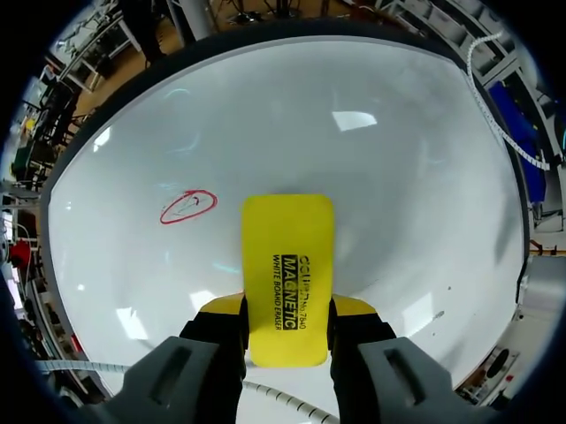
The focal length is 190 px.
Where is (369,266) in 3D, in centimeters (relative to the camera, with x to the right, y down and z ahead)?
(5.8, 3.6, 12.0)

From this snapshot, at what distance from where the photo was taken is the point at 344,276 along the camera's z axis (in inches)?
4.71

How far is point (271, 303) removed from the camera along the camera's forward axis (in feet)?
0.28

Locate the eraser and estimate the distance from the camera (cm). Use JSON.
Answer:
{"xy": [288, 257], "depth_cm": 8.9}

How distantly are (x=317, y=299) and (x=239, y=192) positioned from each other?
3.32 inches

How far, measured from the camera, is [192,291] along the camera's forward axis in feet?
0.39

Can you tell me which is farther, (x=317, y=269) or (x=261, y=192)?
(x=261, y=192)

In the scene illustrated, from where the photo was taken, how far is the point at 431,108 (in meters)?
0.13

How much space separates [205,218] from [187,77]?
15.4 cm

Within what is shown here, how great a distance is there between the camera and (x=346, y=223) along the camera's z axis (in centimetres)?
12.2

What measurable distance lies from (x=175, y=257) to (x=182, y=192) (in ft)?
0.16

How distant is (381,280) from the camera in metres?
0.12

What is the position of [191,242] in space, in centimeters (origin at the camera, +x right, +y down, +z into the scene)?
(-6.9, 1.9, 12.1)

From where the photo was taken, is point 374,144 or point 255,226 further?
point 374,144

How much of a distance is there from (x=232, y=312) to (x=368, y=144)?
14.3 cm

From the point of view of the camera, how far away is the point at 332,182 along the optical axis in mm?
124

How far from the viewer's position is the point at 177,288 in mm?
118
